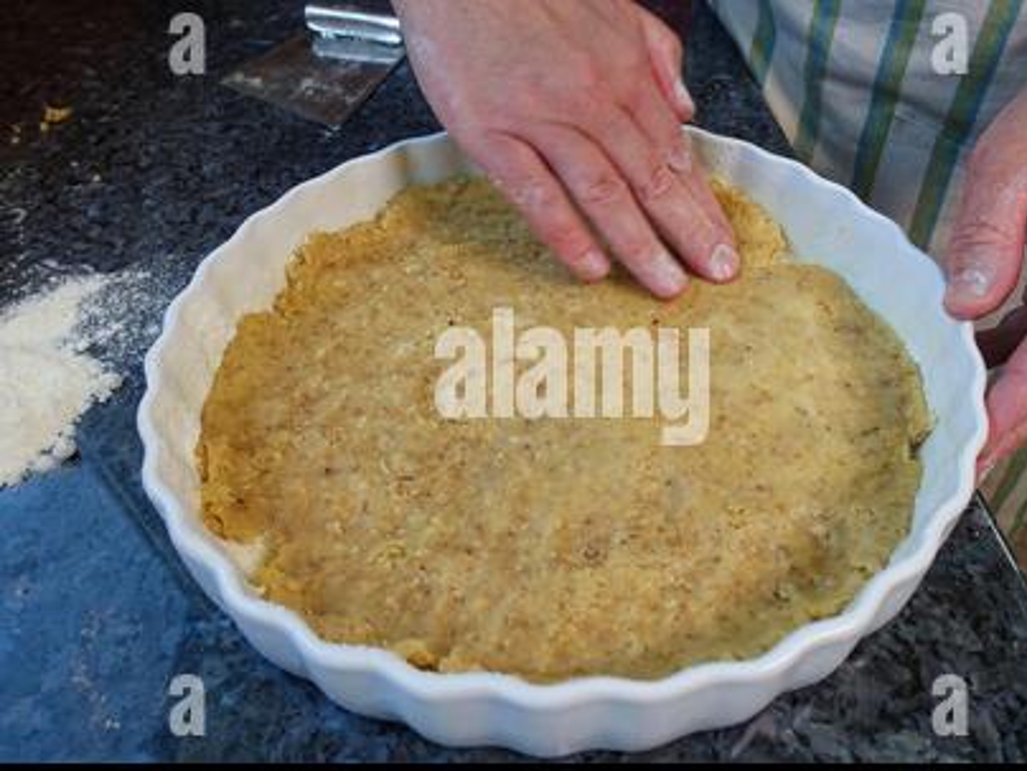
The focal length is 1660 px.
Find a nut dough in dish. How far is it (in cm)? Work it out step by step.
Location: (550, 484)
Edges: (204, 433), (916, 474)
Size in the image = √((916 - 204)² + (474 - 433)²) = 713 px
Real size ≈ 24.7 cm
Depth = focal length × real size / size in the image = 1660 × 24.7 / 713 = 57.5 cm
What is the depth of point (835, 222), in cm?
65.3
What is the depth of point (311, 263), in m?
0.66
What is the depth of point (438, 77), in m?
0.63
